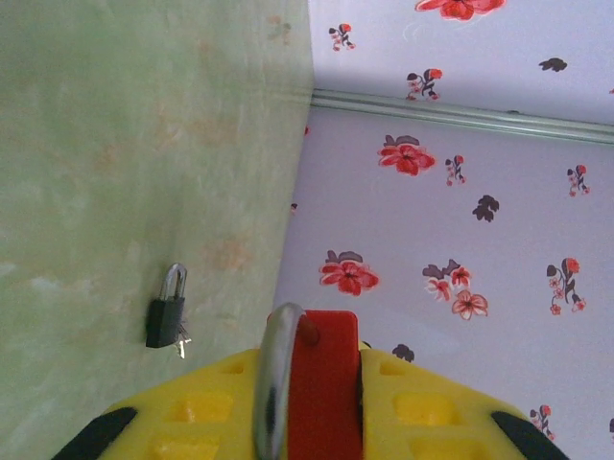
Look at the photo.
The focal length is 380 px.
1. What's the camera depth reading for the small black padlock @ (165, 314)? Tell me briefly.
Maybe 0.225 meters.
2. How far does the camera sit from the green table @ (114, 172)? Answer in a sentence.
That's 0.173 meters.
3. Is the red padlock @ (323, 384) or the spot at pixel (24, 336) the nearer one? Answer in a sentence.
It looks like the red padlock @ (323, 384) is nearer.
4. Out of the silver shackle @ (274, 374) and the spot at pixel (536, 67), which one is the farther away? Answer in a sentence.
The more distant is the spot at pixel (536, 67).
